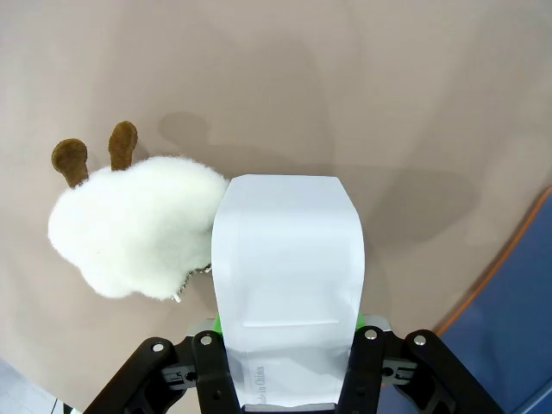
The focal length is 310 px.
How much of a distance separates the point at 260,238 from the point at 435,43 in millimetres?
123

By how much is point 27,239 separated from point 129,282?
0.12 metres

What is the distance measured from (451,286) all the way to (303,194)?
12.9 cm

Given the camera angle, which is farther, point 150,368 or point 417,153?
point 417,153

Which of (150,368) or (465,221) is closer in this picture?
(150,368)

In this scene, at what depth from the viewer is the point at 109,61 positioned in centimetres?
13.4

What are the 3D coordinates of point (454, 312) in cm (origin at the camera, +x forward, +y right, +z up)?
(17.9, 12.0, -6.8)

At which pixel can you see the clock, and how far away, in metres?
(289, 268), 0.092 metres

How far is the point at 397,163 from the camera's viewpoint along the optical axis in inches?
5.72

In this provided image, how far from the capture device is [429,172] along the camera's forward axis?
0.15 m

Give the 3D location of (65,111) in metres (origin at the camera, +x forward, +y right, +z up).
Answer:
(0.145, -0.121, 0.058)

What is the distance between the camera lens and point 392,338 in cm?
10.7

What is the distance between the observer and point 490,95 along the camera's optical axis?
12.6cm

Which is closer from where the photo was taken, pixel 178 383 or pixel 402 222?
pixel 178 383

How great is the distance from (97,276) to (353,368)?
0.13 m

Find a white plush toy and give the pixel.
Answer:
[134, 224]

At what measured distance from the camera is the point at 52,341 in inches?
9.07

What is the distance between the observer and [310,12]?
0.12 metres

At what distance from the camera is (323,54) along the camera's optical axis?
129 mm
